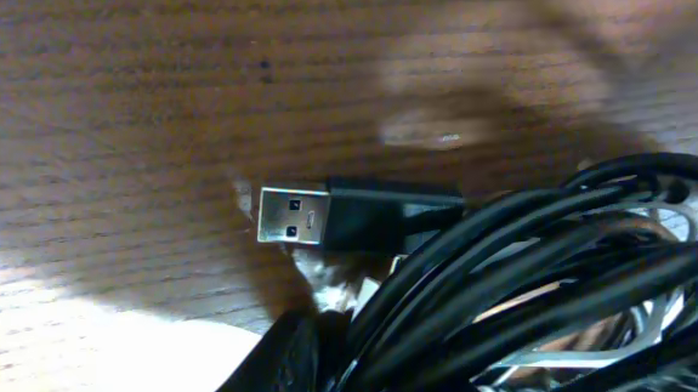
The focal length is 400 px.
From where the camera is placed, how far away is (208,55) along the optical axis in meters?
0.061

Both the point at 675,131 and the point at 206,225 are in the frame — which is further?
the point at 675,131

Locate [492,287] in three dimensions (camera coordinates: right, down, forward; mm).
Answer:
(27, 17, 74)

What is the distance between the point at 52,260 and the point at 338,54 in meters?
0.063

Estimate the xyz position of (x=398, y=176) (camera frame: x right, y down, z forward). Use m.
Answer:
(0.010, -0.004, 0.082)

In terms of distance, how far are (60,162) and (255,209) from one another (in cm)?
3.3

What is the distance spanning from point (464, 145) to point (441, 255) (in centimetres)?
2.4

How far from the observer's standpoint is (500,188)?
0.092 metres

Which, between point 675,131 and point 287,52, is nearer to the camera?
point 287,52

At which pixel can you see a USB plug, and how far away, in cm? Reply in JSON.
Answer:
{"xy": [304, 214], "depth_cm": 7.7}

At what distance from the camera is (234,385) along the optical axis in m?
0.061

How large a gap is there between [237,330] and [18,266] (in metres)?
0.044

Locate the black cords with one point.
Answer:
(540,278)

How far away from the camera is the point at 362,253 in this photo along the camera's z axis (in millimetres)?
83

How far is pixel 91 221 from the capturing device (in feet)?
0.225

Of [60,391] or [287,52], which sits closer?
[287,52]

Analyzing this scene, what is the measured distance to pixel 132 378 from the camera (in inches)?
3.55

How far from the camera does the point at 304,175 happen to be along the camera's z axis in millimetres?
76

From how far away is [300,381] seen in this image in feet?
0.263
